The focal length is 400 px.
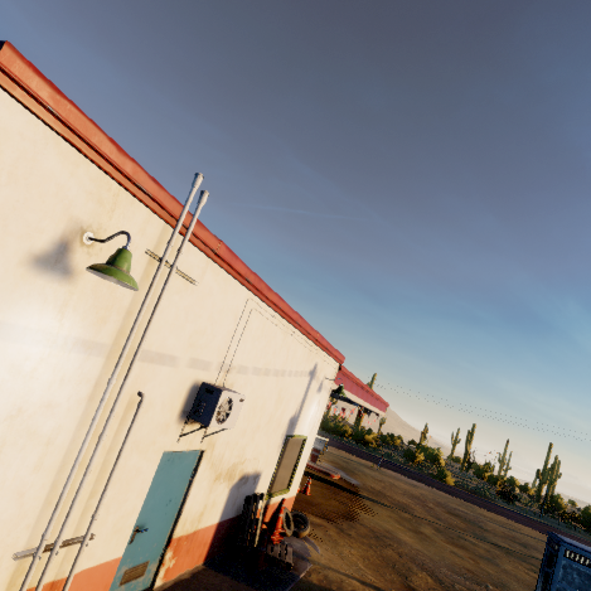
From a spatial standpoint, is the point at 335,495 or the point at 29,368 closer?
the point at 29,368

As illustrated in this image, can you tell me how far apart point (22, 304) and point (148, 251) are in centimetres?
141

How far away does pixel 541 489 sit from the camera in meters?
53.6

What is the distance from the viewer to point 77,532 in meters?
4.17

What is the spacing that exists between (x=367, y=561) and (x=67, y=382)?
10.4 meters

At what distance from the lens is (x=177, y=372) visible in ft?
17.0

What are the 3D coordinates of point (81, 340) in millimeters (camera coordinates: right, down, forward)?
(-2075, 444, 3694)

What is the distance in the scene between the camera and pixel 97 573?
4617 millimetres

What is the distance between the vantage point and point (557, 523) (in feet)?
123

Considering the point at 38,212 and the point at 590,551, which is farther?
the point at 590,551

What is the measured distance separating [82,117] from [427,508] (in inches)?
981

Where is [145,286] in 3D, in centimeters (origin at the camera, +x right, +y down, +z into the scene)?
(-167, -9, 431)

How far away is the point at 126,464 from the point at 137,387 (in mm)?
1001

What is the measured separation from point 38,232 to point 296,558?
9196 millimetres

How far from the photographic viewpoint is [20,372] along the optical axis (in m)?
3.20

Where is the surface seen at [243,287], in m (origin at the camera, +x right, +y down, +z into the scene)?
(-0.83, -0.10, 6.23)

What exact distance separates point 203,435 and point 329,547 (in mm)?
6939

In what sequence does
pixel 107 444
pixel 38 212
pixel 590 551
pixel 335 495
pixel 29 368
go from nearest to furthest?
pixel 38 212 → pixel 29 368 → pixel 107 444 → pixel 590 551 → pixel 335 495

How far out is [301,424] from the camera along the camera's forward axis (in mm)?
10466

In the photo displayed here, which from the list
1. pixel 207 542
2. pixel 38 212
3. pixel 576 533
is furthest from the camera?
pixel 576 533

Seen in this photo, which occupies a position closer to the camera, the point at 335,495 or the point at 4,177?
the point at 4,177

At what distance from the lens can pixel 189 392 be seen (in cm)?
553

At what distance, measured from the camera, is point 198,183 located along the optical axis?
4526 mm
